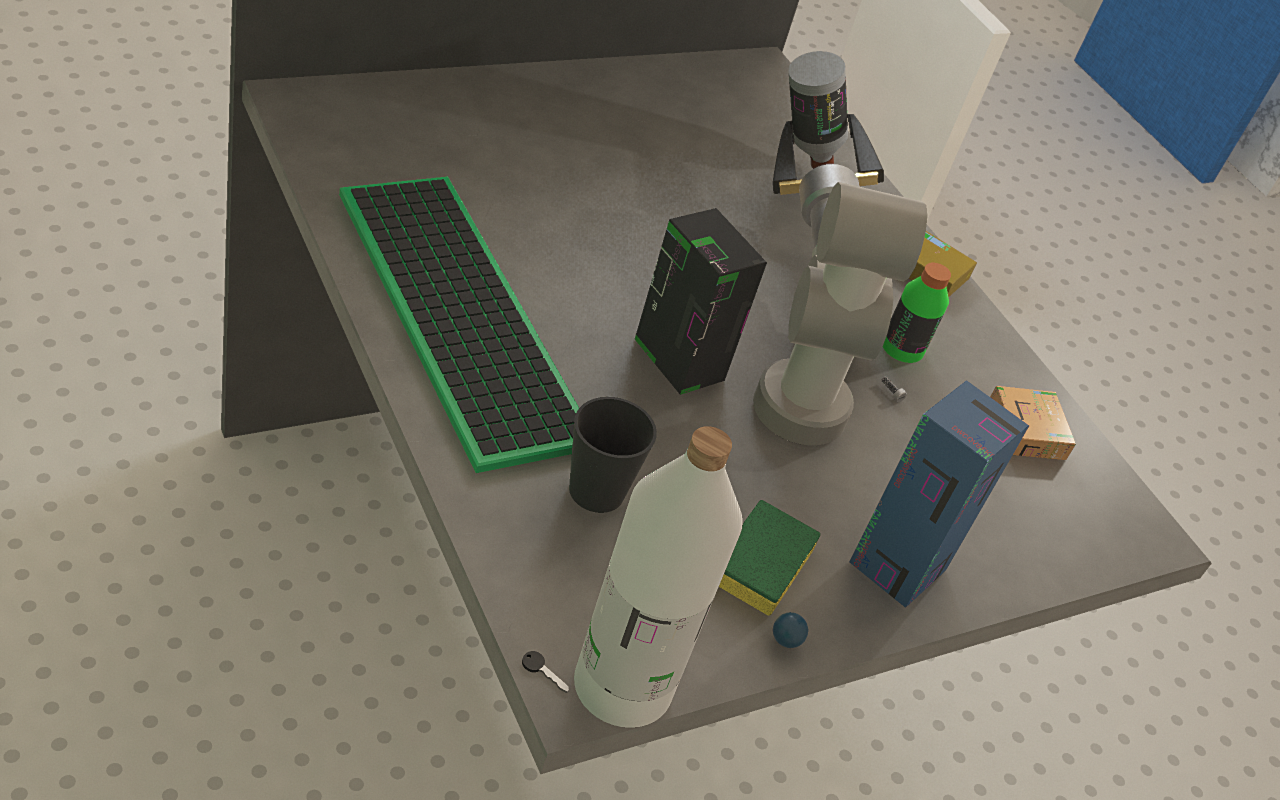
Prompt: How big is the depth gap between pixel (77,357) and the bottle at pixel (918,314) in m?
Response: 0.64 m.

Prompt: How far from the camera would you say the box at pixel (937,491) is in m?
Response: 1.31 m.

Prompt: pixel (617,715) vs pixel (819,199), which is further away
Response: Pixel (819,199).

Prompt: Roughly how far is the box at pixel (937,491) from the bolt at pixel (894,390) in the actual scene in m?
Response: 0.31 m.

